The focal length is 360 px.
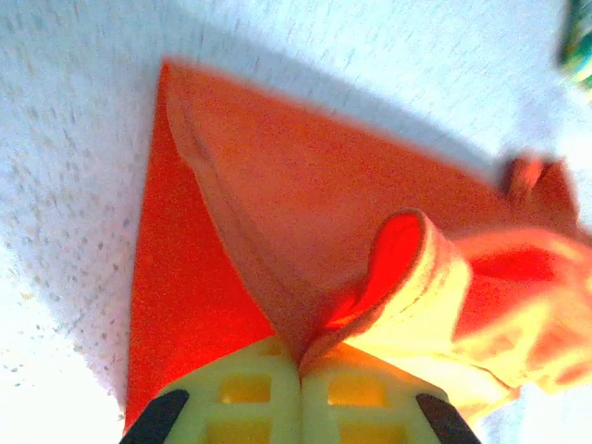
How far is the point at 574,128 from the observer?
502 millimetres

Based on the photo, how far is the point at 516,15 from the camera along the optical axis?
1.346 ft

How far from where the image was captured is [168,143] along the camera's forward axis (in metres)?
0.22

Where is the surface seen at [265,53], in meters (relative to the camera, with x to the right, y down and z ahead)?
(-0.021, -0.119, 0.253)

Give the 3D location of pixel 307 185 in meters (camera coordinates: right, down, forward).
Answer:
(0.009, -0.027, 0.266)

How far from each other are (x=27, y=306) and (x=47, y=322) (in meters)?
0.01

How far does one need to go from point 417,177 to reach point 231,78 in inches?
7.49

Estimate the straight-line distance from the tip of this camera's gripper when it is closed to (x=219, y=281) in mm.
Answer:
147

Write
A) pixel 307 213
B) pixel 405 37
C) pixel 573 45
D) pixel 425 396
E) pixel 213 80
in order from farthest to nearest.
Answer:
pixel 573 45
pixel 405 37
pixel 307 213
pixel 213 80
pixel 425 396

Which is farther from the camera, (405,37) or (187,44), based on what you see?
(405,37)

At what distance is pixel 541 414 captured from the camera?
0.50 metres

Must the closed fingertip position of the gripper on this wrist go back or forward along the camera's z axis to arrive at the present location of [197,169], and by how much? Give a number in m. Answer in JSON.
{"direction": "forward", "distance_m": 0.132}

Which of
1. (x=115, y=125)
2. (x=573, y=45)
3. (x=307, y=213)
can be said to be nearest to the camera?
(x=115, y=125)

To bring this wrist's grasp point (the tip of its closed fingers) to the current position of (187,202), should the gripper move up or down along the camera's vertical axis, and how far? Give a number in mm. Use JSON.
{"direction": "up", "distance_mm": 46}

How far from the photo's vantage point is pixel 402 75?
1.060 feet

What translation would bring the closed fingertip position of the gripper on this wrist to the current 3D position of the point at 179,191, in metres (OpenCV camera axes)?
(-0.074, -0.053, 0.131)

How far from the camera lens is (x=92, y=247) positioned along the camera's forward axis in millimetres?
205

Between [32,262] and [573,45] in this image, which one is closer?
[32,262]

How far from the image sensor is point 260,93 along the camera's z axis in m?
0.25

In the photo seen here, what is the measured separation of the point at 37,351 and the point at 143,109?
0.487 feet

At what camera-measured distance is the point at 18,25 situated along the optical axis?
0.598ft

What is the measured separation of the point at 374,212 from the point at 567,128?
1.272 ft

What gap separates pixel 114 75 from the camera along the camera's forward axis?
20.6 cm

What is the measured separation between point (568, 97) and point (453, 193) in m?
0.29

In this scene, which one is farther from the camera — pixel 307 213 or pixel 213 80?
pixel 307 213

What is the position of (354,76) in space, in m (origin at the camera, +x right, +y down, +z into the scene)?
(0.048, -0.119, 0.295)

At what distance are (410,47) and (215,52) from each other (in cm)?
18.7
